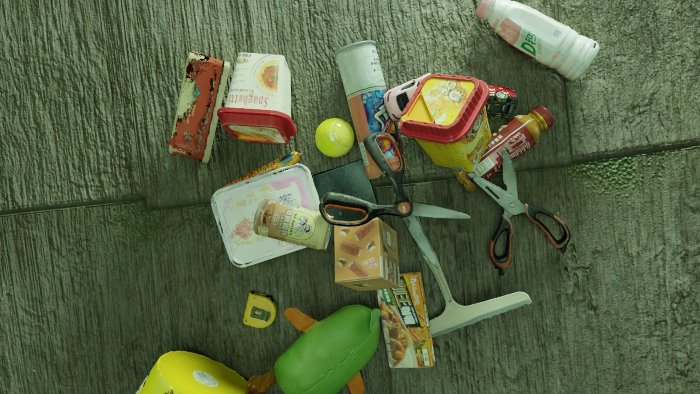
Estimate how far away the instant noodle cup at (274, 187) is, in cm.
84.6
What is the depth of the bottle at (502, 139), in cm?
81.6
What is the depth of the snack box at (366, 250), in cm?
79.9
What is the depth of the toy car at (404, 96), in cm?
80.7
